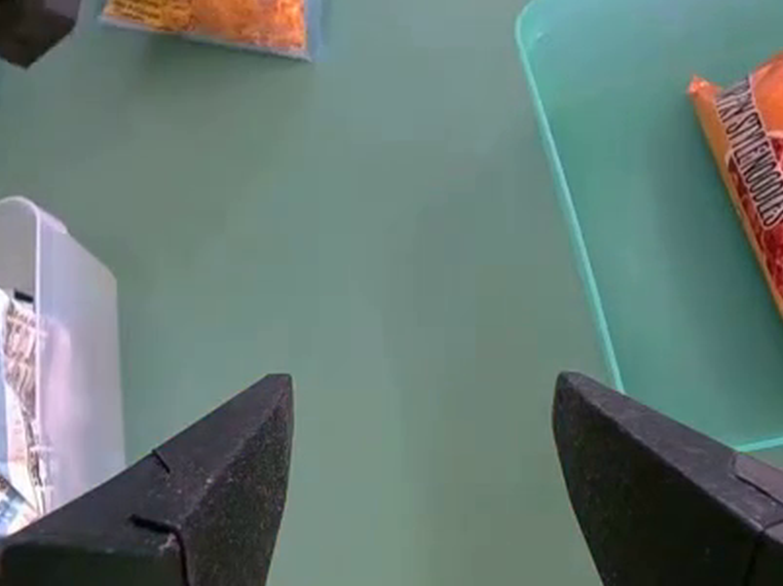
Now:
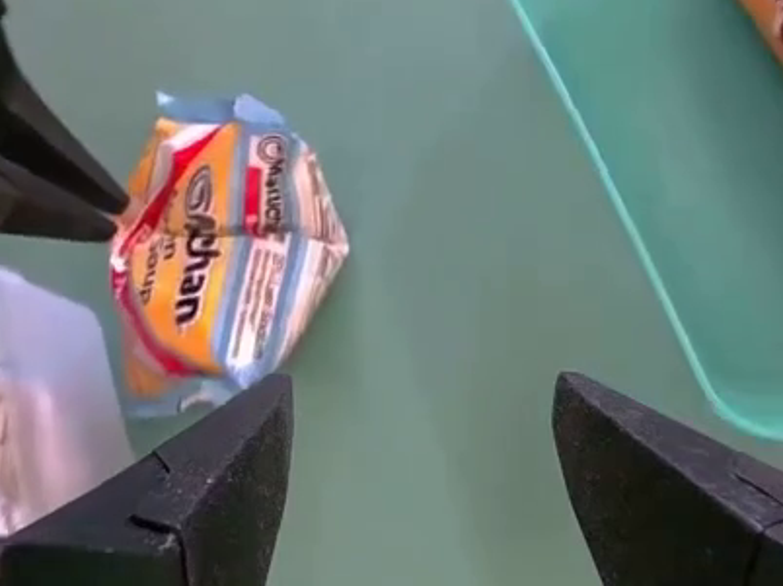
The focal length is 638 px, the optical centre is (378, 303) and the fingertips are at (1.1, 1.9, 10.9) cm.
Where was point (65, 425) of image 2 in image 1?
[77, 363]
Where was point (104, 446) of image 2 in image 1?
[104, 391]
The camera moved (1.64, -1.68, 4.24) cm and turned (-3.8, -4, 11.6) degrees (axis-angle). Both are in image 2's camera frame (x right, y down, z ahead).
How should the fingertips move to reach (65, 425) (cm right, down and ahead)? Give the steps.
Same point in image 1: (77, 363)
Lens distortion: small
With the camera's turn undone = (77, 363) rotated by (3.8, 4, -11.6) degrees = (145, 372)
Shift in x = 145 - 65 = 80 px
Pixels from centre = 145 - 378 = -233 px
Depth = (focal length × move right - pixels from centre × move ahead) / shift = (638 × 1.64 - (-233) × 4.24) / 80 = (1046.32 - (-987.92)) / 80 = 2034.24 / 80 = 25.4 cm
Right of the camera = (x - centre x) × depth / focal length = (65 - 378) × 25.4 / 638 = -12.5 cm
Down from the camera = (y - centre y) × depth / focal length = (425 - 303) × 25.4 / 638 = 4.9 cm
From the fingertips = (right, down, depth) - fingertips = (-12.5, 4.9, 25.4) - (1.1, 1.9, 10.9) = (-13.6, 3.0, 14.5) cm
Is that point where the fingertips would close? no
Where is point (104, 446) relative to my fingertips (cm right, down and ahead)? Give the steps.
Same point in image 1: (104, 391)
Lens distortion: small
With the camera's turn undone = (104, 391) rotated by (3.8, 4, -11.6) degrees = (175, 394)
Shift in x = 175 - 104 = 71 px
Pixels from centre = 175 - 378 = -203 px
Depth = (focal length × move right - pixels from centre × move ahead) / shift = (638 × 1.64 - (-203) × 4.24) / 71 = (1046.32 - (-860.72)) / 71 = 1907.04 / 71 = 26.9 cm
Right of the camera ≈ -11.7 cm
Down from the camera ≈ 6.1 cm
From the fingertips = (right, down, depth) - fingertips = (-11.7, 6.1, 26.9) - (1.1, 1.9, 10.9) = (-12.8, 4.2, 16.0) cm
Is that point where the fingertips would close? no
